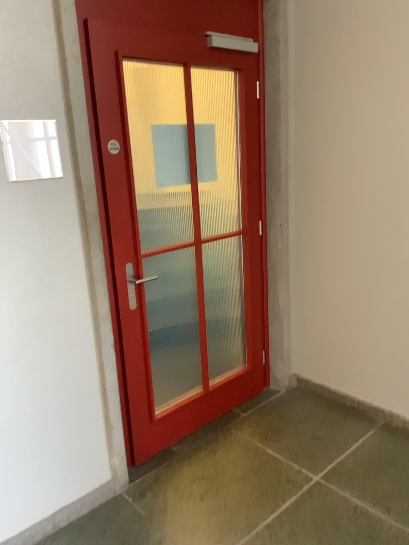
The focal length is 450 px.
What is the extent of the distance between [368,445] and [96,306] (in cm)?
161

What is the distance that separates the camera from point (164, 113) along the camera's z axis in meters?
2.19

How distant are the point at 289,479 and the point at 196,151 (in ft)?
5.58

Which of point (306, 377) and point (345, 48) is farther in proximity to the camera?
point (306, 377)

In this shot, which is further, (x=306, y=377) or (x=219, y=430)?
(x=306, y=377)

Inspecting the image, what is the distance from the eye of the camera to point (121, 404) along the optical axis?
2.12 meters

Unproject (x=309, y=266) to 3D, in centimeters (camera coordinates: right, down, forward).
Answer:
(66, 0, 283)

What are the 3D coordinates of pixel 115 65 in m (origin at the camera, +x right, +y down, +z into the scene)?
(-0.38, -0.86, 1.93)

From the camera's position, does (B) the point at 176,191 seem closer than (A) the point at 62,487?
No

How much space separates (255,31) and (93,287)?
1.67m

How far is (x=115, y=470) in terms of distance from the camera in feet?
7.13

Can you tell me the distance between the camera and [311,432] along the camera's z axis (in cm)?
255

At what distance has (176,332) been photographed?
2467 mm

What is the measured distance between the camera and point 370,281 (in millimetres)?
2520

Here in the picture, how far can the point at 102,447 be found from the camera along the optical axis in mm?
2123

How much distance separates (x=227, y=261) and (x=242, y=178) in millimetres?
500

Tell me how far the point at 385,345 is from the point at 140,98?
1.85 metres

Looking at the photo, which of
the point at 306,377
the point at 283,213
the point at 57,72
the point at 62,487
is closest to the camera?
the point at 57,72

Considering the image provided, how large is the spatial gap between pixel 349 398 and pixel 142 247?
1594 mm

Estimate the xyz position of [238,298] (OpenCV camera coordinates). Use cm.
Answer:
(21, 19, 275)

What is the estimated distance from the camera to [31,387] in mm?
1837

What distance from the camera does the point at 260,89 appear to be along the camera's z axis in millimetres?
2521

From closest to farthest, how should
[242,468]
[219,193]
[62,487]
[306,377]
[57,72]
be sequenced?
[57,72], [62,487], [242,468], [219,193], [306,377]
